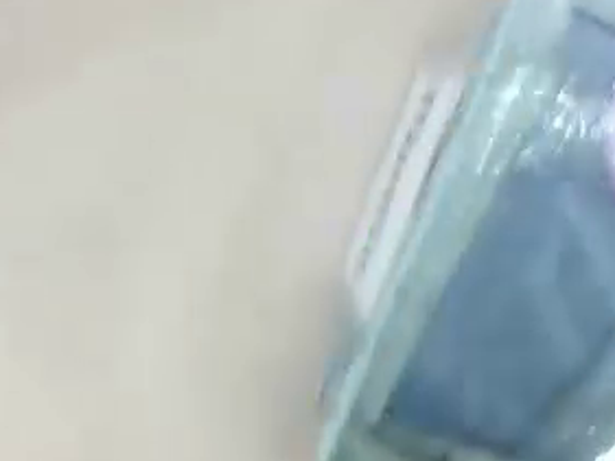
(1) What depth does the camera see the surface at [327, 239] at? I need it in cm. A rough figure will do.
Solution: 39 centimetres.
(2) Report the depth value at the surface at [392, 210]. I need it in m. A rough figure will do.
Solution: 0.38 metres.
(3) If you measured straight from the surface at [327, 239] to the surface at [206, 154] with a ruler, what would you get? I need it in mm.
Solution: 75 millimetres.
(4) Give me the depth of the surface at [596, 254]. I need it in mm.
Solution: 369 millimetres.
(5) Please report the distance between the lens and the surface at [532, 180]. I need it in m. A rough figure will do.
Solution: 0.37 metres.
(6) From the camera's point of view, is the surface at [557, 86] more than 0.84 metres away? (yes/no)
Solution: No.
